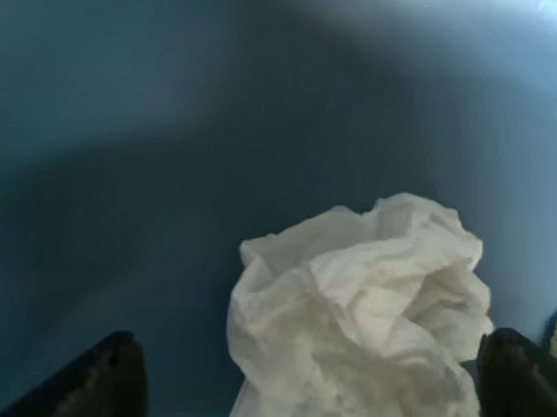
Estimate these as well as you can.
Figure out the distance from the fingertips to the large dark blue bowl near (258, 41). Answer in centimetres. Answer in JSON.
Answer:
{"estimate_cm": 6}
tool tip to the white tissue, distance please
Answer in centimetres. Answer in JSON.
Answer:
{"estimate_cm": 1}
